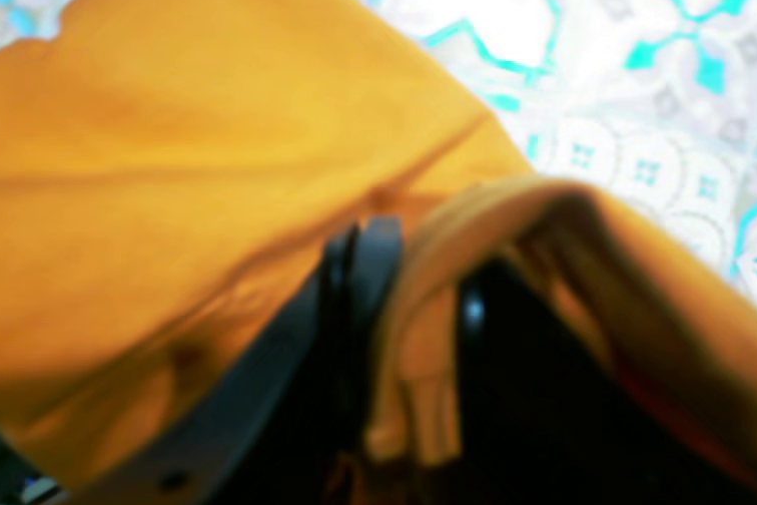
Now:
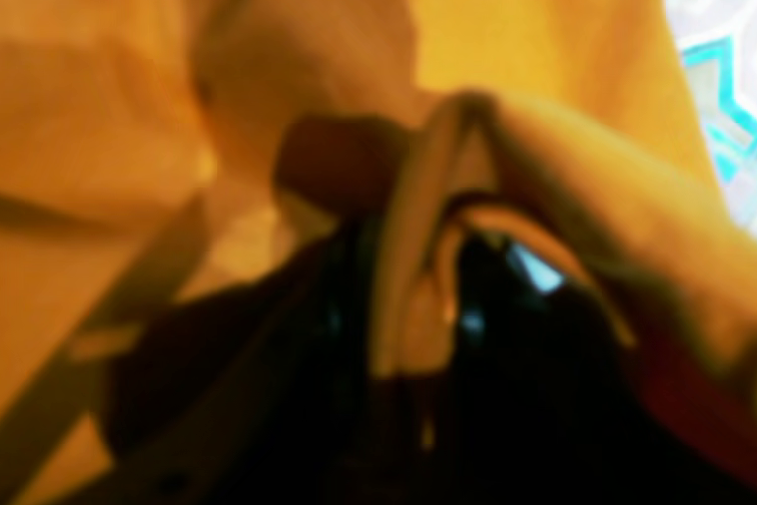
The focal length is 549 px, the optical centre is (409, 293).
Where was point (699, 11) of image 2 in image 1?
[437, 1]
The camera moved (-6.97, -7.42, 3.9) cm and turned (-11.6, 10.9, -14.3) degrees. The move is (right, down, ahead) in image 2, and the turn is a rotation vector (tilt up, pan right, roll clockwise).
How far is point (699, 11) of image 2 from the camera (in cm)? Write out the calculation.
In image 1: (437, 1)
Lens distortion: small
Without the rotation = (437, 1) rotated by (11.6, -10.9, 14.3) degrees = (426, -153)
Shift in x = 426 - 699 = -273 px
Pixels from centre = 426 - 409 = 17 px
Depth = (focal length * move right - pixels from centre * move ahead) / shift = (549 * (-6.97) - 17 * 3.9) / (-273) = (-3826.53 - 66.3) / (-273) = -3892.83 / (-273) = 14.3 cm
